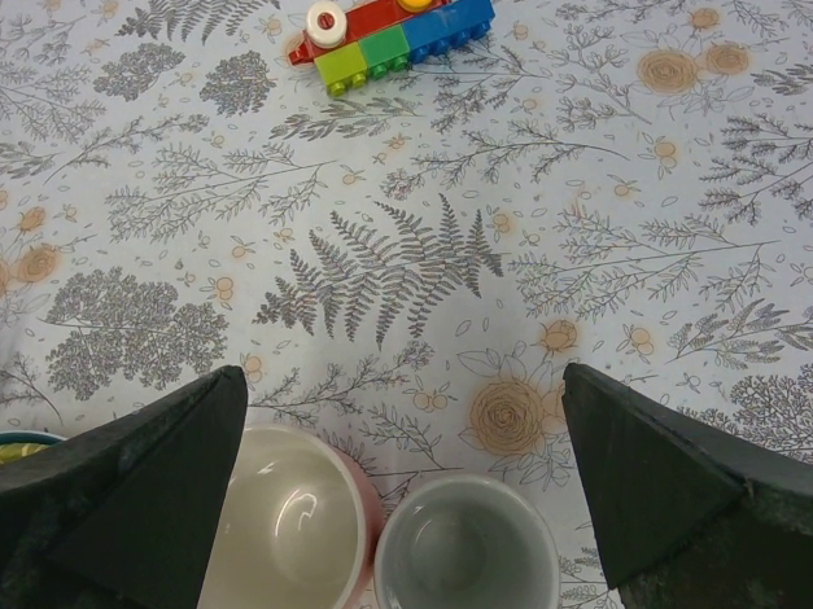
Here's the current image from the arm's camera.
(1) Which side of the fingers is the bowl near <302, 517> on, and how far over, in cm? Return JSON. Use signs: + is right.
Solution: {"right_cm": -6}
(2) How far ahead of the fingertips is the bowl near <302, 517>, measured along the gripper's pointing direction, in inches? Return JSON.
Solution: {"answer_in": 1}
